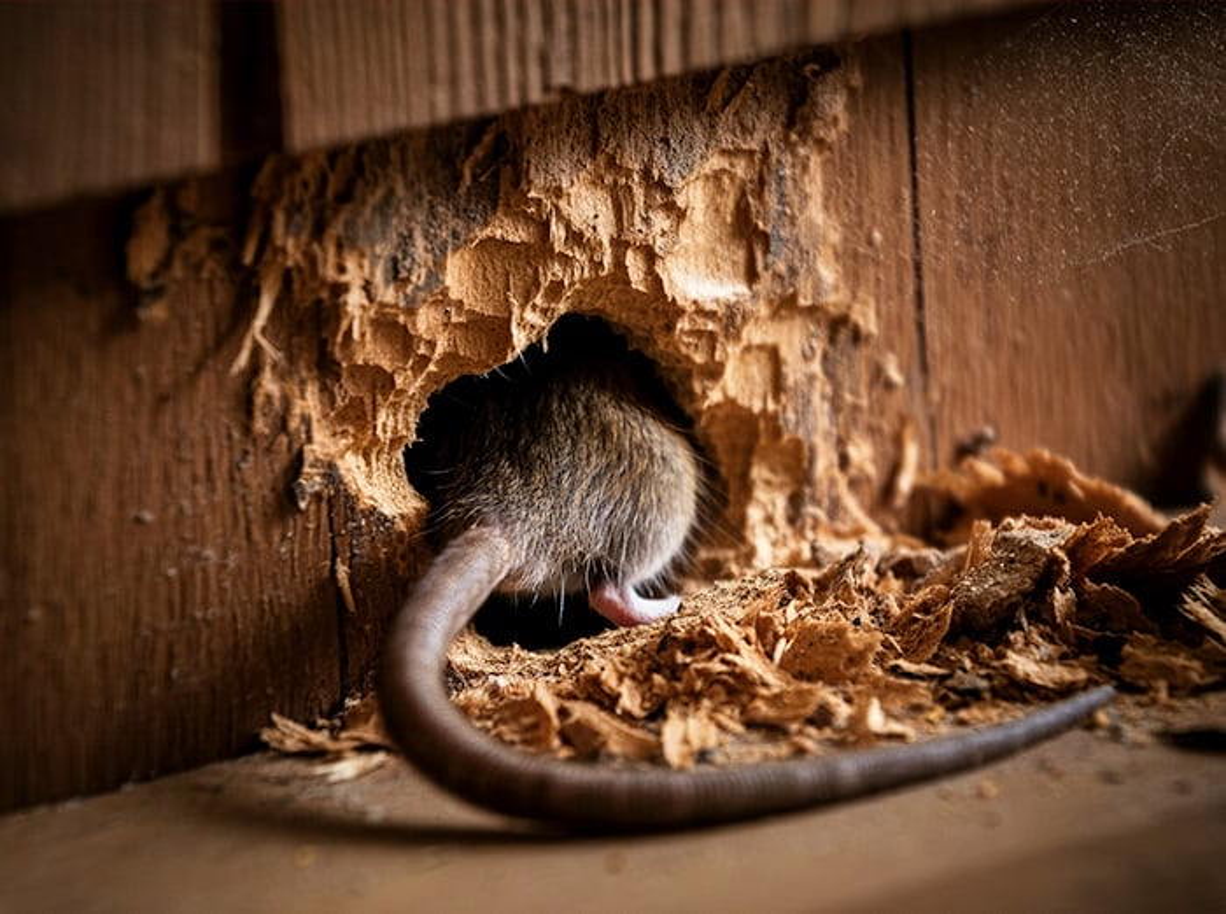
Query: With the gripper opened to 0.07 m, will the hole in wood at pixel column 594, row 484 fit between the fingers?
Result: Yes.
